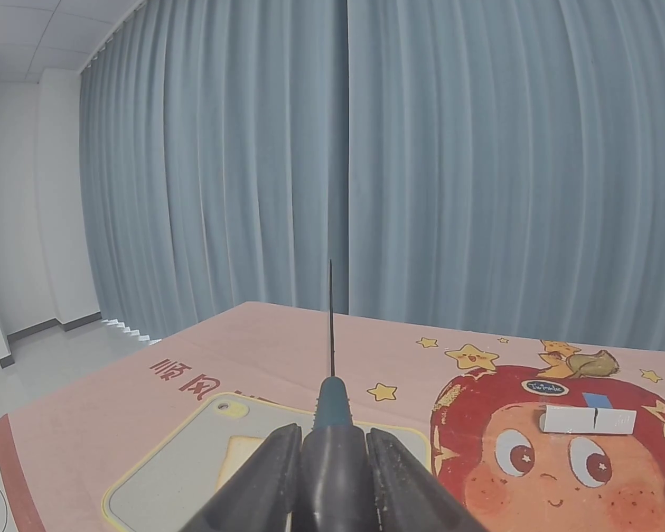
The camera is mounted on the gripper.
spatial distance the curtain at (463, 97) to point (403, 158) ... 0.29 m
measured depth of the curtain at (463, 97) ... 0.77 m
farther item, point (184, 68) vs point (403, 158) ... Point (184, 68)
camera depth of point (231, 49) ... 1.11 m
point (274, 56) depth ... 1.04 m
